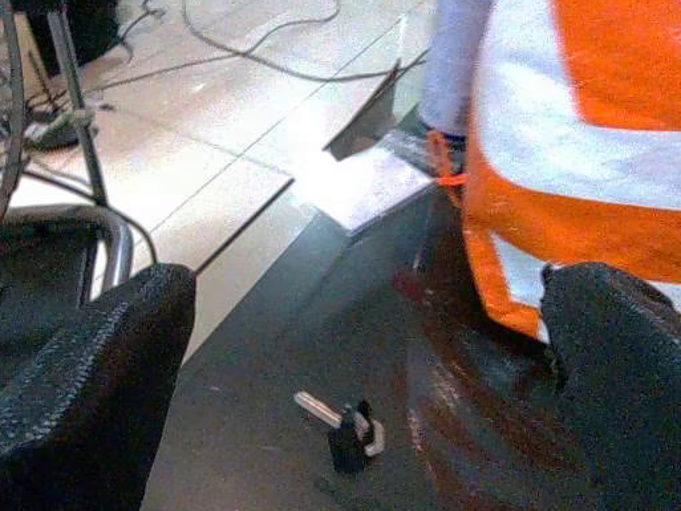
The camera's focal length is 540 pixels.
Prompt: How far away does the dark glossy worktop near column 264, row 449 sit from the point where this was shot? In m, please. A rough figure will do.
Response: 0.24 m.

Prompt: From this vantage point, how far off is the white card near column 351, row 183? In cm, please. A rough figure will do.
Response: 36 cm.

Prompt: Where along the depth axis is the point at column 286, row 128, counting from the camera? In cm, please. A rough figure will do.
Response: 127 cm.

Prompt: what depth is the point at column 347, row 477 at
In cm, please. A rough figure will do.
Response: 23 cm.

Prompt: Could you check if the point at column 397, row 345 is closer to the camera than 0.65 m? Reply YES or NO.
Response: YES.

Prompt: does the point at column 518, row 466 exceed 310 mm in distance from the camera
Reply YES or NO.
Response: NO.

